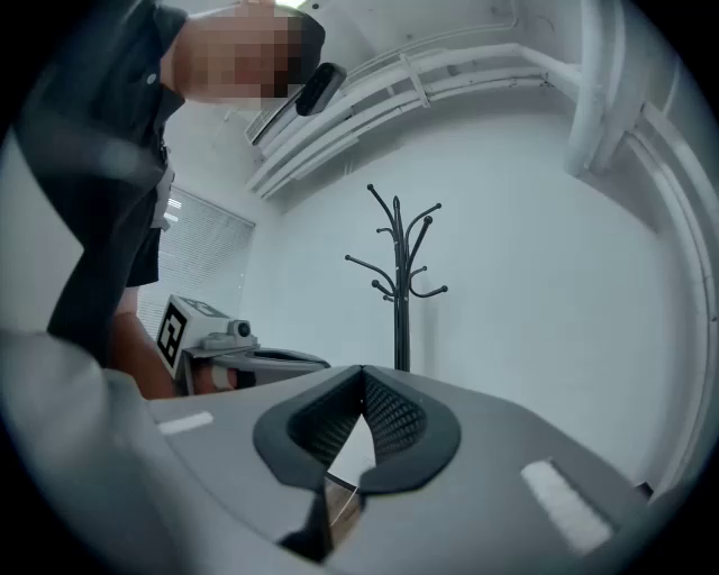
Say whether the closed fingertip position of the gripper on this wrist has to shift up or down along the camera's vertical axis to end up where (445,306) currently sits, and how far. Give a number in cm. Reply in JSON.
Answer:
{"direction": "down", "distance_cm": 7.4}

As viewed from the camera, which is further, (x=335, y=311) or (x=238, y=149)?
(x=238, y=149)

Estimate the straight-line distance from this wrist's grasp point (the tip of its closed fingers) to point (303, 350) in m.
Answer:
1.292

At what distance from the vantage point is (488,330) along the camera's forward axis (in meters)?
0.626

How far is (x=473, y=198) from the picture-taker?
78.7 centimetres

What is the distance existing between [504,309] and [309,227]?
163.5 centimetres

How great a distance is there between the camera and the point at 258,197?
1.727 metres

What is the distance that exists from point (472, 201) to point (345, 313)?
1017 mm

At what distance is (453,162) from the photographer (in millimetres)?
898

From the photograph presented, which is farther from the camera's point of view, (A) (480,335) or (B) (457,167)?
(B) (457,167)

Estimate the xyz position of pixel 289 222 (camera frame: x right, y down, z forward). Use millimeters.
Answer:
(-879, -675, 1847)

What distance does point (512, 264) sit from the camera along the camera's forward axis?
2.044ft

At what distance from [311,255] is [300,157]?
95.4cm

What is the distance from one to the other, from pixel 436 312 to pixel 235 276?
1.774 m

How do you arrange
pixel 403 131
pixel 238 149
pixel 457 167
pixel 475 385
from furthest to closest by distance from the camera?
pixel 238 149 → pixel 403 131 → pixel 457 167 → pixel 475 385

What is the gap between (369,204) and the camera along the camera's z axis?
1.205m

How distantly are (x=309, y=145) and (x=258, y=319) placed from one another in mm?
1751

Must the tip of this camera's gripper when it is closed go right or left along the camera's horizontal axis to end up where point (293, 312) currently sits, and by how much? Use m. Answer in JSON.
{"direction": "left", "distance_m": 0.597}

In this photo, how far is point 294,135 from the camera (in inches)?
43.79

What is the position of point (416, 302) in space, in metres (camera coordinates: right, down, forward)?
(0.274, 0.119, 0.845)

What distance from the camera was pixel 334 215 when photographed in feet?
4.602

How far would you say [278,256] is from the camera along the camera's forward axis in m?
1.791

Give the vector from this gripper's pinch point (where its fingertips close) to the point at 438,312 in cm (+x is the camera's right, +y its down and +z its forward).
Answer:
(37.3, 10.8, 66.4)

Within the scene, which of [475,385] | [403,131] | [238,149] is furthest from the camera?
[238,149]

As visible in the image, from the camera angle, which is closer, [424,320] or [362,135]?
[424,320]

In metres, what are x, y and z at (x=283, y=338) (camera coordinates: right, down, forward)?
(-0.717, 0.531, 1.386)

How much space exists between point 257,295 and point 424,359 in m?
1.664
